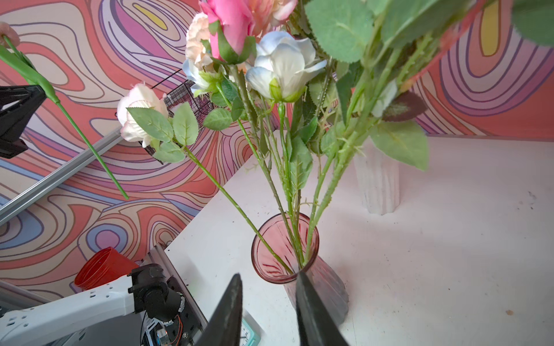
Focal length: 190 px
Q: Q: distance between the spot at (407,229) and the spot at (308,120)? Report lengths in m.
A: 0.354 m
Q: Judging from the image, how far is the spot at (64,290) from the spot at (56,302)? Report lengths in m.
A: 0.325 m
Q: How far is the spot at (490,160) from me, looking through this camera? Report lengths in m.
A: 0.437 m
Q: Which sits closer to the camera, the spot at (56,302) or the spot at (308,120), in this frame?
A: the spot at (308,120)
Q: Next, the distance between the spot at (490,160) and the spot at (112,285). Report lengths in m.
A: 0.884 m
